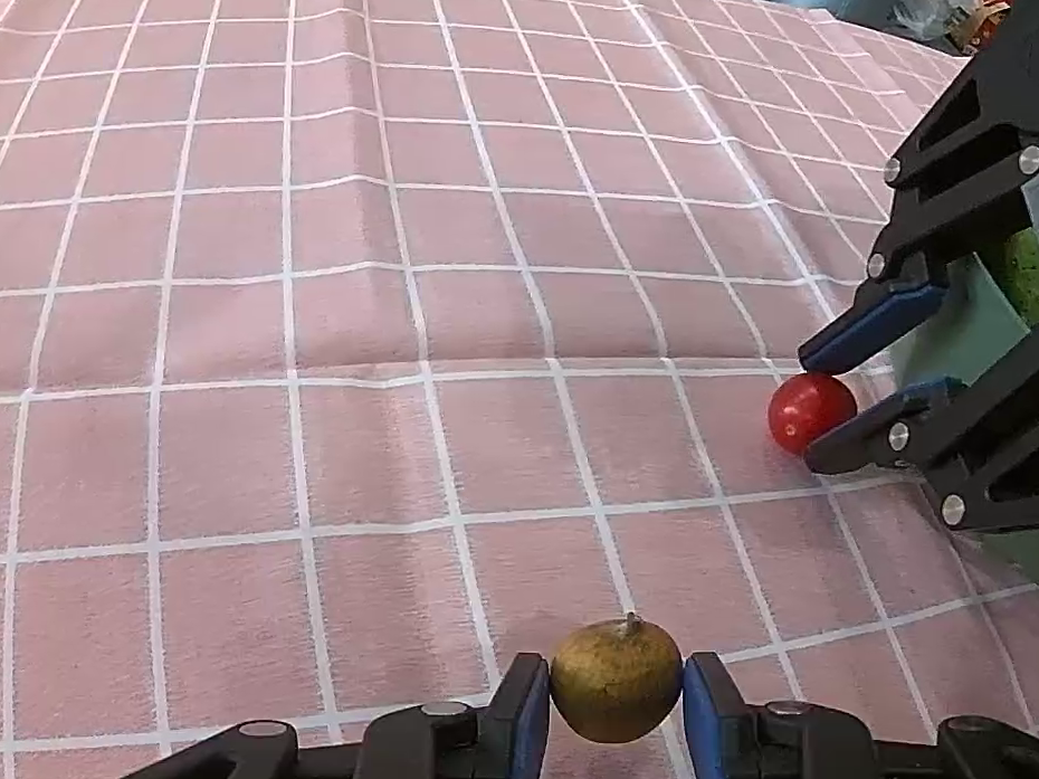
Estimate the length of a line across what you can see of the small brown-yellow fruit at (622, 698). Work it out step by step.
Real size ~ 2.5 cm
Endpoints: (601, 622), (635, 740)
Size in the image = sqrt((635 - 601)**2 + (740 - 622)**2) = 123 px
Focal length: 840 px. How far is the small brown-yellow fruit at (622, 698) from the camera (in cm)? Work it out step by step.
Distance from the camera = focal length * real size / size in the image = 840 * 2.5 / 123 = 17.1 cm
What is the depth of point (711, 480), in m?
0.245
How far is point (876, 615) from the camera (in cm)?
23.5
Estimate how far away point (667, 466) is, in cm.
24.2
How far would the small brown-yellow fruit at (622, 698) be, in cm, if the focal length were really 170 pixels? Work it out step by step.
Distance from the camera = focal length * real size / size in the image = 170 * 2.5 / 123 = 3.5 cm
